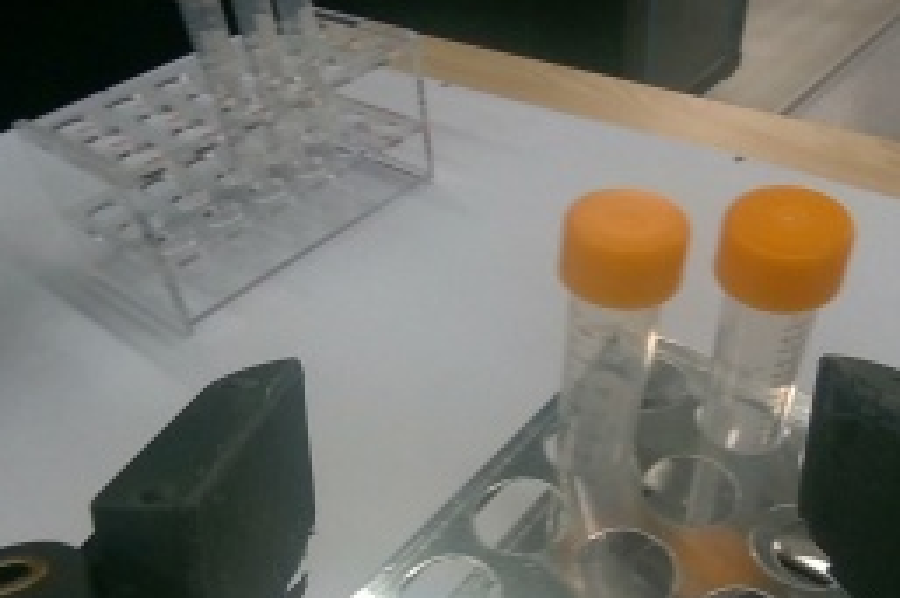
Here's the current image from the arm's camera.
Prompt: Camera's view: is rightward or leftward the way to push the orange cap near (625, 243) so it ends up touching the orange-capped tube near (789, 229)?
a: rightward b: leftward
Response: a: rightward

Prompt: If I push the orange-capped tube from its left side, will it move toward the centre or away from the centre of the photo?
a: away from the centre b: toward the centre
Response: a: away from the centre

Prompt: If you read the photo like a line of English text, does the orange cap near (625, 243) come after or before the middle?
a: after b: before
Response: a: after

